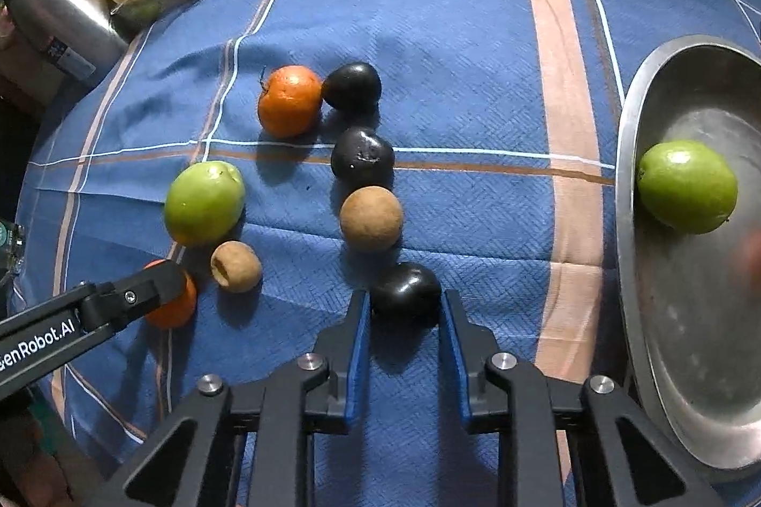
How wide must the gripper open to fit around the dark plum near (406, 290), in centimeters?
Around 2.7 cm, I'd say.
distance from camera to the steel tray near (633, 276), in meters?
That's 0.089 m.
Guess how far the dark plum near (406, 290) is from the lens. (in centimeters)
Estimated at 11.8 cm.
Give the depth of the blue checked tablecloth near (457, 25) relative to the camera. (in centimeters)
16.1 cm.
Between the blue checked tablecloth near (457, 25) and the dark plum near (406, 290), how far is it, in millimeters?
approx 144 mm
